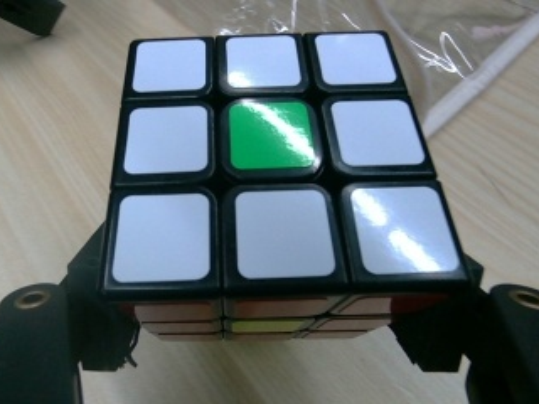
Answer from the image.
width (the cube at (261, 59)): 1.5 cm
